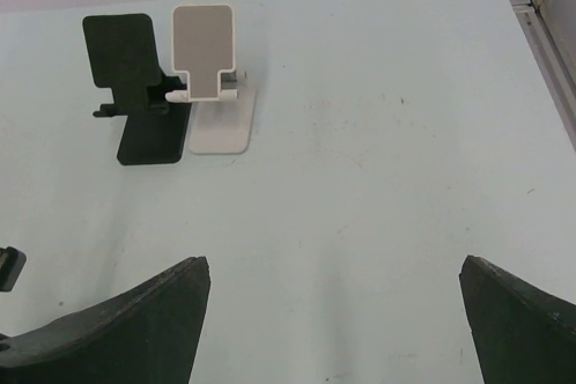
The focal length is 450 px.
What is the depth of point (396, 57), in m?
0.560
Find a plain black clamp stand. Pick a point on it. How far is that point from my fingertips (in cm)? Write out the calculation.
Where the fingertips would meet: at (333, 266), depth ≈ 14.9 cm
Plain black clamp stand: at (119, 41), depth ≈ 43.4 cm
Forward = object depth − fingertip depth = 43.4 − 14.9 = 28.5 cm
Right of the fingertips ≈ -20.9 cm
Down from the fingertips ≈ -18.5 cm
Distance = √(forward² + right² + down²) = √(28.5² + (-20.9)² + (-18.5)²) = 39.9 cm
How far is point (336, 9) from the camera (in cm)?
61.0
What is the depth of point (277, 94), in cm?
53.7
